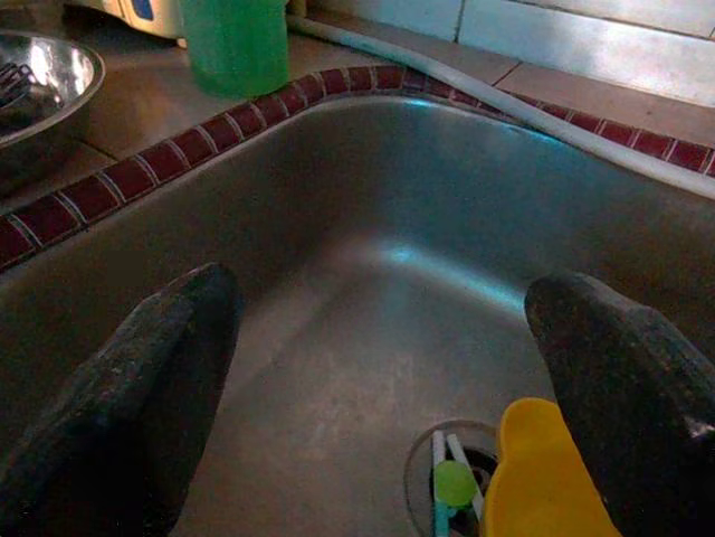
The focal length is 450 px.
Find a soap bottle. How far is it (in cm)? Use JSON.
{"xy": [237, 38], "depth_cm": 25.2}
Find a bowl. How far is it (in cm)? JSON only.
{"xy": [40, 125], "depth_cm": 17.9}
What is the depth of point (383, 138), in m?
0.321
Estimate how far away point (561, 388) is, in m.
0.086
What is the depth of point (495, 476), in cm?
22.8
